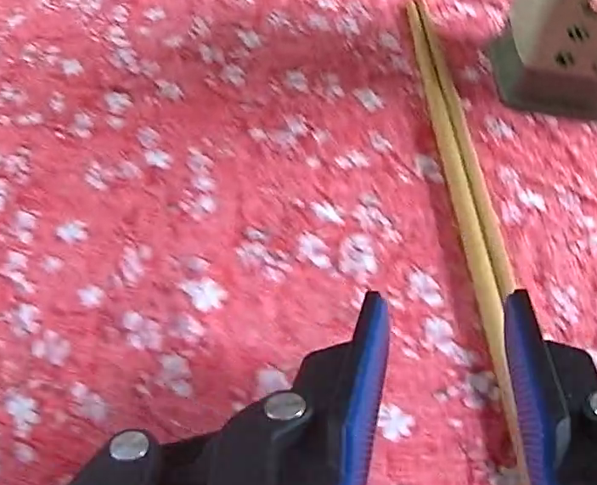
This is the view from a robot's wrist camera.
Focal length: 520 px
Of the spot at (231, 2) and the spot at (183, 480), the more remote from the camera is the spot at (231, 2).
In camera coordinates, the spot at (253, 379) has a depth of 14.8 centimetres.
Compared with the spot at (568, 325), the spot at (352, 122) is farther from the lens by 5.0 centimetres.
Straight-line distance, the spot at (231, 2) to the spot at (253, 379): 19.1 centimetres.
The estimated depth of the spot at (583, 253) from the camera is 17.0 centimetres.
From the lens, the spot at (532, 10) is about 18.5 centimetres away.
